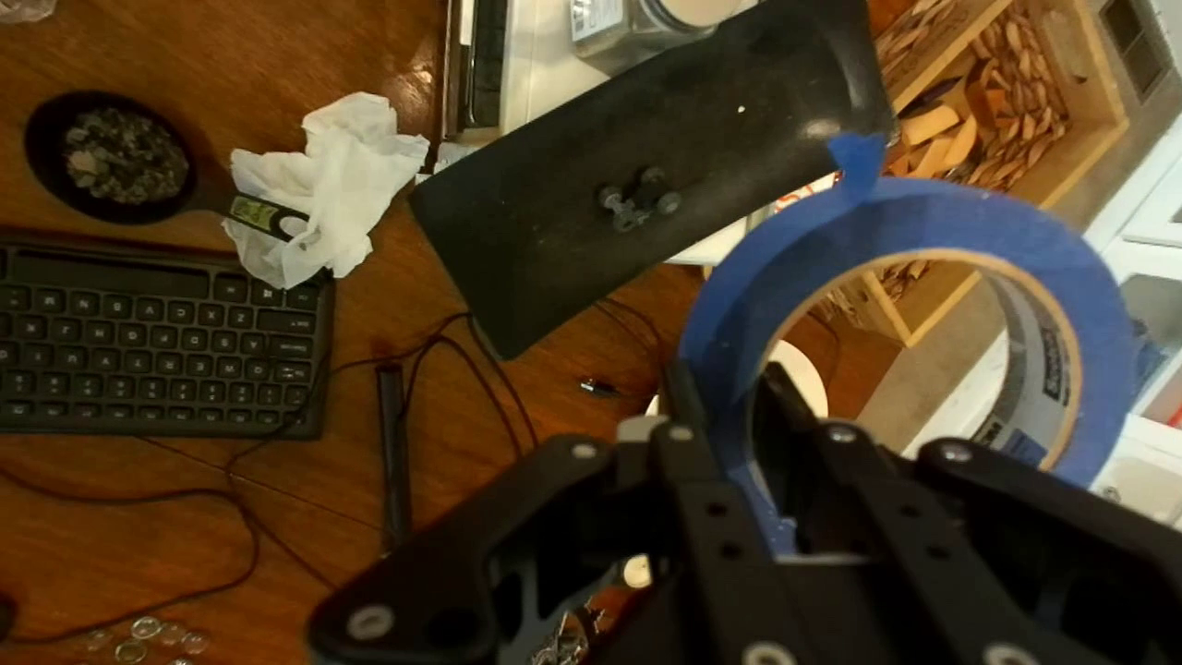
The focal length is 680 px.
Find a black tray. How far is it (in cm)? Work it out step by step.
Pixel: (721, 121)
Endpoints: (451, 280), (870, 36)
Span in the image = sqrt((870 - 451)^2 + (280 - 36)^2) = 485 px
Actual span ≈ 25.4 cm
Distance from the camera = focal length * actual span / span in the image = 680 * 25.4 / 485 = 35.6 cm
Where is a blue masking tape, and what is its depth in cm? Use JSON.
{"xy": [923, 217], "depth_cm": 14.8}
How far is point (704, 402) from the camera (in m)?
0.16
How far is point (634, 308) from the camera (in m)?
0.63
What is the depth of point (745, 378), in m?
0.16
